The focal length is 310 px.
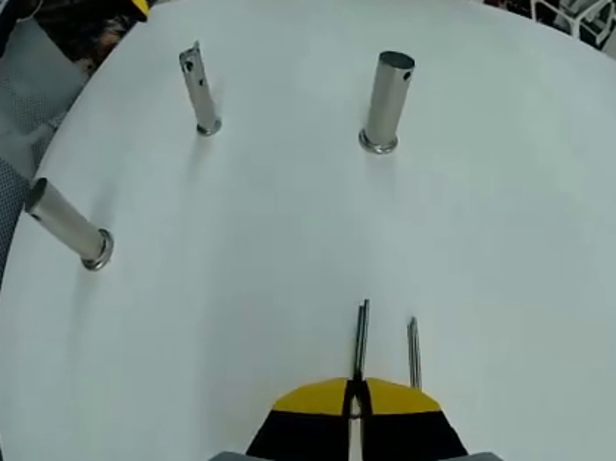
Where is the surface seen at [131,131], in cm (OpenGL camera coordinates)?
(-14.2, 7.9, -21.2)

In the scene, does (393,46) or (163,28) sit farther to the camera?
(163,28)

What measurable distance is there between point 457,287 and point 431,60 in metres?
0.226

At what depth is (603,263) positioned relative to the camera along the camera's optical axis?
0.149 m

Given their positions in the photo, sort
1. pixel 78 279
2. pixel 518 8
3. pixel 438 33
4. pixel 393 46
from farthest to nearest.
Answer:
pixel 518 8
pixel 438 33
pixel 393 46
pixel 78 279

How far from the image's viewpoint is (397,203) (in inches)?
6.81

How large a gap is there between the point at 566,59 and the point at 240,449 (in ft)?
2.006

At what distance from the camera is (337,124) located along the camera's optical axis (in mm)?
205

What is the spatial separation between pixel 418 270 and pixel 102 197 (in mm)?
208

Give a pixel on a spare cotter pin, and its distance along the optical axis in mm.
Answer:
(412, 351), 133 mm

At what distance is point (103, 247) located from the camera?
0.159 m

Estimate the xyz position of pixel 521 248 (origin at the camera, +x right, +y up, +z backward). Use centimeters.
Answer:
(12.9, -1.0, -15.7)

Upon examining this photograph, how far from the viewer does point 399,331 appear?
0.455 ft

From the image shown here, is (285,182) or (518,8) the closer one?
(285,182)

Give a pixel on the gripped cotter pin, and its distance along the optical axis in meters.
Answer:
(360, 332), 0.138 meters

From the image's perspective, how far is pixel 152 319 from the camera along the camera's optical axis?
0.143 m

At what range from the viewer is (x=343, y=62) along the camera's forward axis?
0.804 feet

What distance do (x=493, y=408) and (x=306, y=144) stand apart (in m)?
0.188

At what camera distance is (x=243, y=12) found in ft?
1.037
